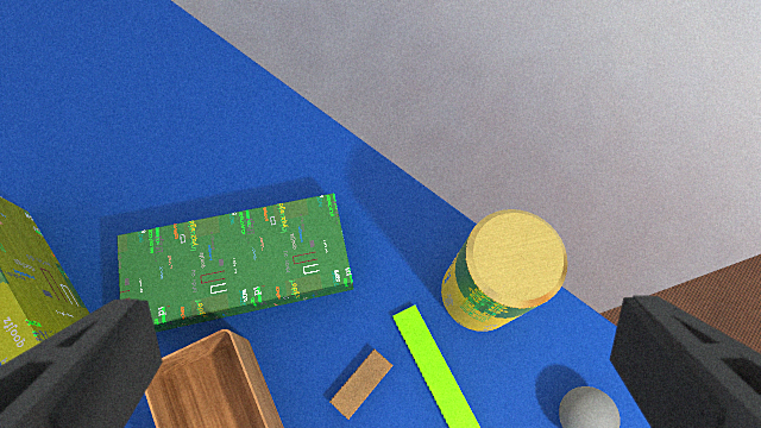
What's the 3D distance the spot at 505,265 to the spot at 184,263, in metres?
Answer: 0.25
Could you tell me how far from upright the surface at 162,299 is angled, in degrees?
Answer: 90
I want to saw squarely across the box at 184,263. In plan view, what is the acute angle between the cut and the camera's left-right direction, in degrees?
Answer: 74
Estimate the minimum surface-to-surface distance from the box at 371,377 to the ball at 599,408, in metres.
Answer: 0.13
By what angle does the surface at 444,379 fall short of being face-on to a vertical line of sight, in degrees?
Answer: 0
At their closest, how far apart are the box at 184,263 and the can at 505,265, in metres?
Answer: 0.08
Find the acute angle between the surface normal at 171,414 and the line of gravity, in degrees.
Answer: 90
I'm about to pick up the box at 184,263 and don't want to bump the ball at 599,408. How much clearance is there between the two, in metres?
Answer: 0.19
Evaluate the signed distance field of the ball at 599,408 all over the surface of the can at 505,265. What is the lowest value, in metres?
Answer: 0.07
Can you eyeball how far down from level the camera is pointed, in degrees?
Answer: 70
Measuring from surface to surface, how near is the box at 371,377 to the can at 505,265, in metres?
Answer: 0.06
